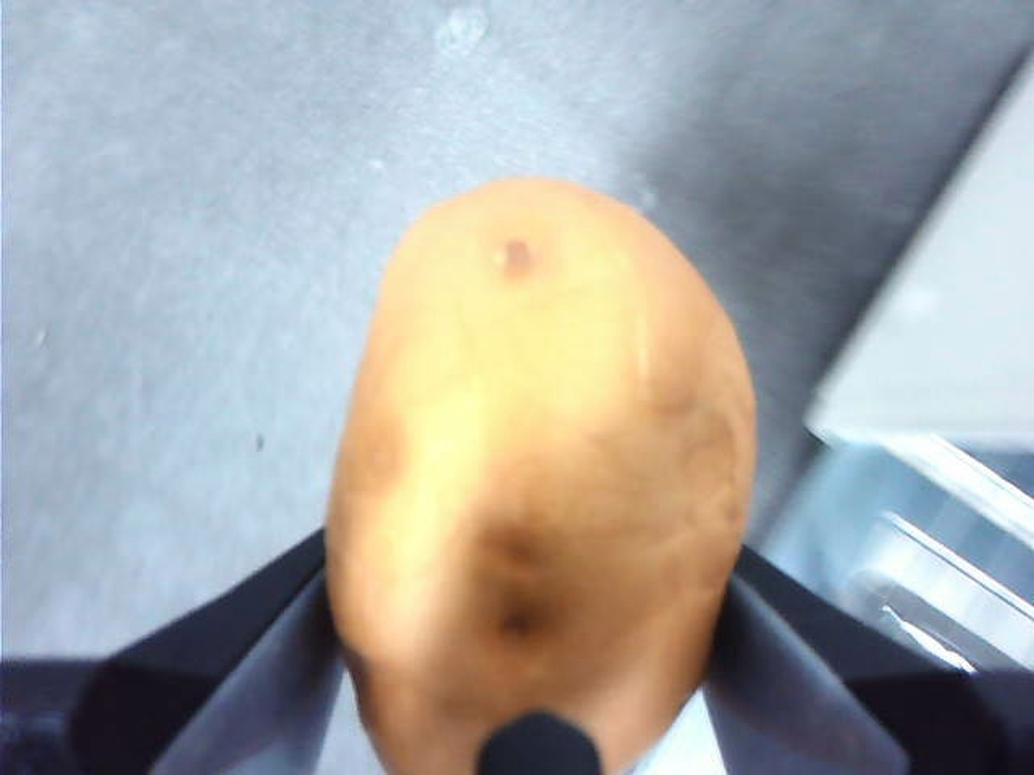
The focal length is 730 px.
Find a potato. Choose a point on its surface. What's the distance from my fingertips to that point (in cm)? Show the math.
Where the fingertips would meet: at (529, 525), depth ≈ 13.4 cm
Potato: at (537, 517), depth ≈ 8.0 cm
Forward = object depth − fingertip depth = 8.0 − 13.4 = -5.4 cm
Right of the fingertips ≈ 0.1 cm
Down from the fingertips ≈ -1.1 cm
Distance = √(forward² + right² + down²) = √((-5.4)² + 0.1² + (-1.1)²) = 5.5 cm
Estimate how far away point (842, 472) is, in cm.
27.7
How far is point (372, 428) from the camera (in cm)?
8.6
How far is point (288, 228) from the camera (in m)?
0.262
